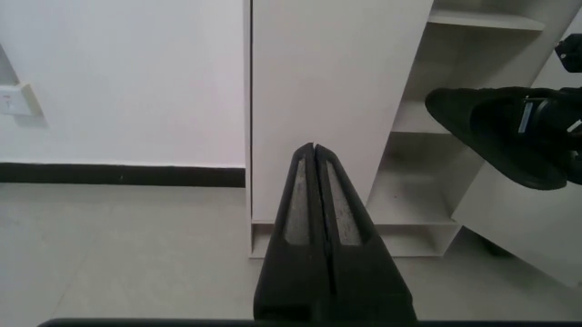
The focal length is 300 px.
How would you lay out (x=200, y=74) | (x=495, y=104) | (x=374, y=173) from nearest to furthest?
(x=495, y=104), (x=374, y=173), (x=200, y=74)

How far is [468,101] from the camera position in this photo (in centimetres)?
40.3

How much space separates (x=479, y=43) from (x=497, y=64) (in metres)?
0.09

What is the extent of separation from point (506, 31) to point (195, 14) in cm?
67.9

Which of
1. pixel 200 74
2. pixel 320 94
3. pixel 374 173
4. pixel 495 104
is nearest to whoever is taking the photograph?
pixel 495 104

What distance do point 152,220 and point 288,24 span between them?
662 mm

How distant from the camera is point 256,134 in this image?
1.765 ft

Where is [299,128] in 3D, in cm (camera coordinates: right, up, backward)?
(2.0, 7.0, -54.0)

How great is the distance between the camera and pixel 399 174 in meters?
0.85

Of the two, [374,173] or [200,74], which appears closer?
[374,173]

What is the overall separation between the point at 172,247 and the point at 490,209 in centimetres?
79.0

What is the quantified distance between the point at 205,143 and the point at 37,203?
0.51 meters

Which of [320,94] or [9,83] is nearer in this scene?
[320,94]

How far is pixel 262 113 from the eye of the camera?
0.51 meters

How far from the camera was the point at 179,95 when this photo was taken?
78.0 cm

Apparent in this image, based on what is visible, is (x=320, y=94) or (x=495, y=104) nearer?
(x=495, y=104)

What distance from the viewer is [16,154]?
840 millimetres

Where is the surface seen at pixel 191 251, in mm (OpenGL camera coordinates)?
(-257, -223, -773)

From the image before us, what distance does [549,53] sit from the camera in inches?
19.85

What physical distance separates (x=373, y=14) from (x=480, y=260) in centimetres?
77.8

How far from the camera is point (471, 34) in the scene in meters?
0.71

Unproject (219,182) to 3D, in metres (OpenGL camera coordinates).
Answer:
(-0.219, -0.048, -0.928)

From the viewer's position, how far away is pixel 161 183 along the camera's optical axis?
2.992 ft
